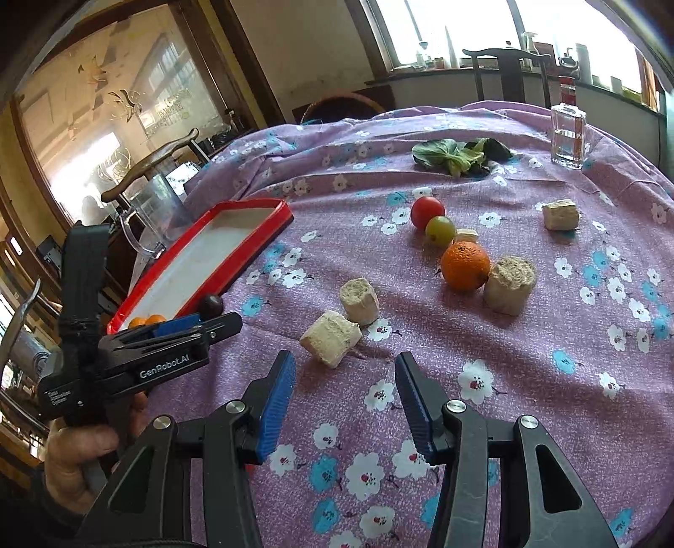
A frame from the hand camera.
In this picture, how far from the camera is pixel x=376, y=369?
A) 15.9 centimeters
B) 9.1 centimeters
A) 15.9 centimeters
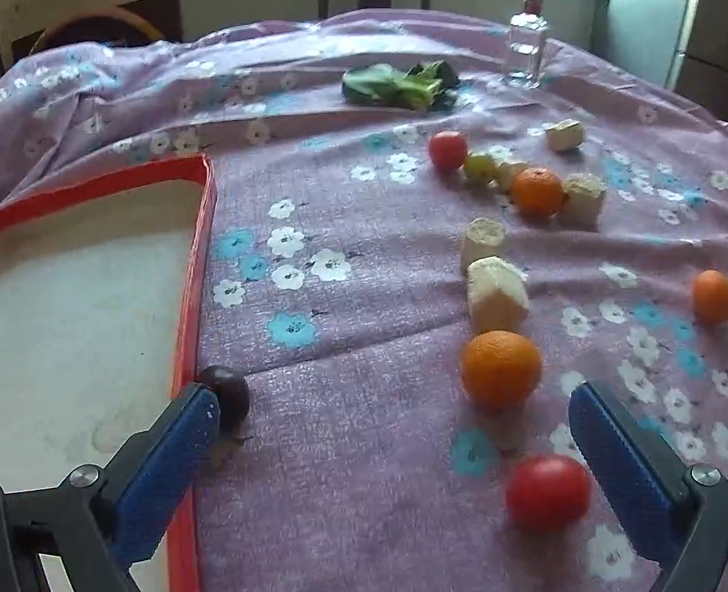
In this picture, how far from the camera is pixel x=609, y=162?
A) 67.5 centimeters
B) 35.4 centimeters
B) 35.4 centimeters
